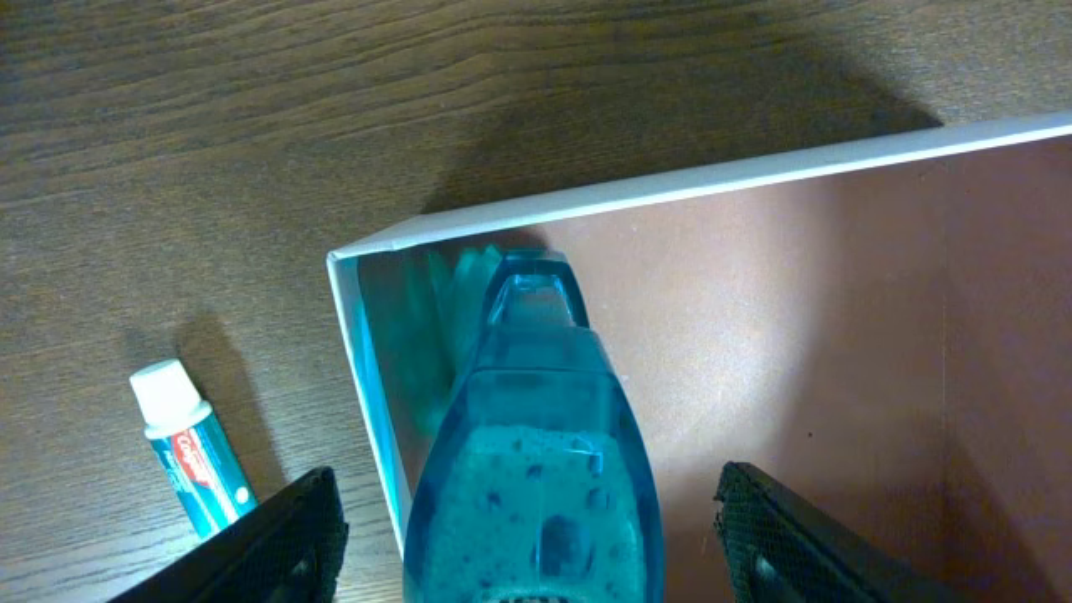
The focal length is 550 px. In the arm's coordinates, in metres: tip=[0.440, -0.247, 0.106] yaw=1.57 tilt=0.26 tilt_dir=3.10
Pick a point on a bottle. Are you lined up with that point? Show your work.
Bottle: at (185, 432)
Spot straight below the gripper: (532, 494)
Error right in the picture ≈ -0.124 m
Error up in the picture ≈ -0.032 m (measured parallel to the ground, though from here the point appears above the landing spot)
Picture right, in the arm's axes = (cos(yaw), sin(yaw)) = (cos(1.57), sin(1.57)) = (0.001, 1.000)
Picture up, in the arm's axes = (-sin(yaw), cos(yaw)) = (-1.000, 0.001)
Move = error right * picture right + error up * picture up = -0.124 * (0.001, 1.000) + (-0.032) * (-1.000, 0.001) = (0.032, -0.124) m
New position = tip + move = (0.440, -0.247) + (0.032, -0.124) = (0.472, -0.371) m
Distance to move = sqrt(0.032^2 + (-0.124)^2) = 0.128 m
Lined up (within 0.02 m)? 0.128 >= 0.02, so no
